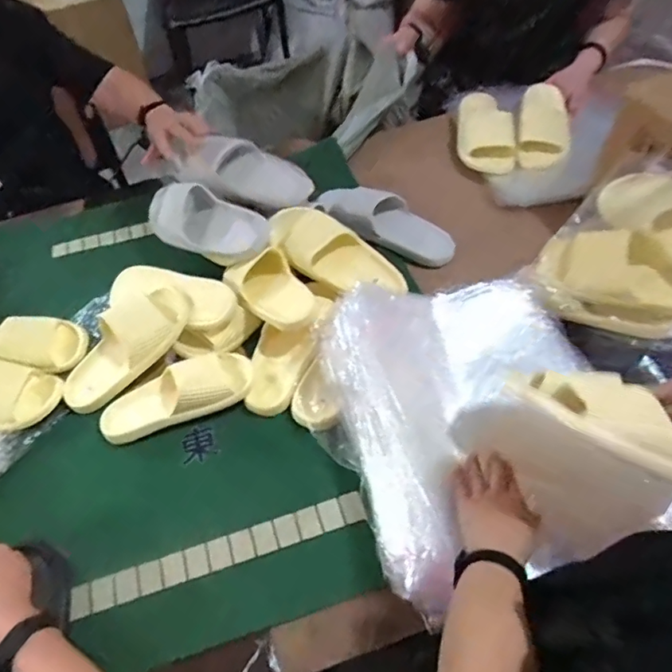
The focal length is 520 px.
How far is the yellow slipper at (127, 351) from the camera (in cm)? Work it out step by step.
Edges: (64, 400), (186, 296)
Physical span across the line of sight ~ 25.2 cm
Span in the image = sqrt((186 - 64)**2 + (400 - 296)**2) = 160 px
Distance = focal length * physical span / span in the image = 520 * 25.2 / 160 = 81.9 cm
